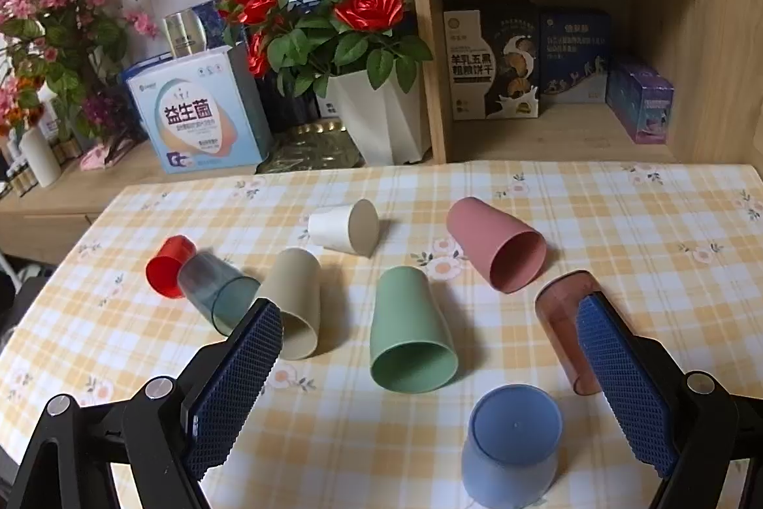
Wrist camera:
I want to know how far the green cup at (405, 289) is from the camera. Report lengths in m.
~0.349 m
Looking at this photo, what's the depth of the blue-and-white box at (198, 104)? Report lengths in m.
~0.677 m
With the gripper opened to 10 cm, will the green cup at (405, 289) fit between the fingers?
yes
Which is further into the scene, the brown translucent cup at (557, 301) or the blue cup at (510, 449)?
the brown translucent cup
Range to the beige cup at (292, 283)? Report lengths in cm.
~36.5 cm
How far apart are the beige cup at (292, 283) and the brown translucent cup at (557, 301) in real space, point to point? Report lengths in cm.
~24.2 cm
